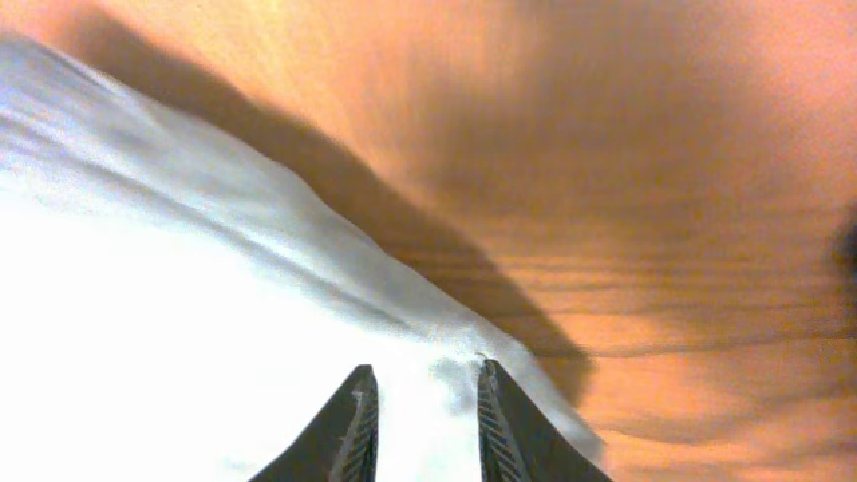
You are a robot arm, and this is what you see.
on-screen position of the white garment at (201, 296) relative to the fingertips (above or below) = above
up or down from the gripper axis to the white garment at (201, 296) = down
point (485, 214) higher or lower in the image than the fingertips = higher
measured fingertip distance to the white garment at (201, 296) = 13 cm
